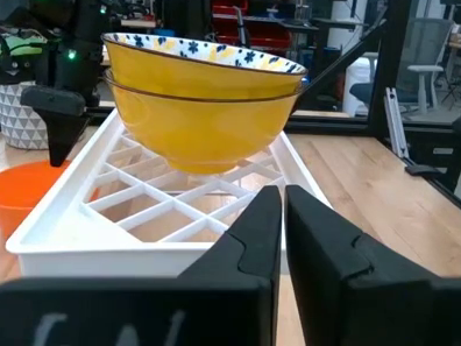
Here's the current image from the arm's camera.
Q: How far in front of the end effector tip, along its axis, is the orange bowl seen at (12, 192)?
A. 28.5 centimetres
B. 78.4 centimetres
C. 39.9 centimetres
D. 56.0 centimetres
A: A. 28.5 centimetres
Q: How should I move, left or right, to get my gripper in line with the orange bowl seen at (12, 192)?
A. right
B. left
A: B. left
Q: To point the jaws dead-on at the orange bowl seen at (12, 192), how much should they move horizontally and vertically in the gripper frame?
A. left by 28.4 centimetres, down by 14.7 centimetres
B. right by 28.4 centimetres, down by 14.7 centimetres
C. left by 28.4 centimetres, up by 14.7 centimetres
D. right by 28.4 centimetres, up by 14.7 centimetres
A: A. left by 28.4 centimetres, down by 14.7 centimetres
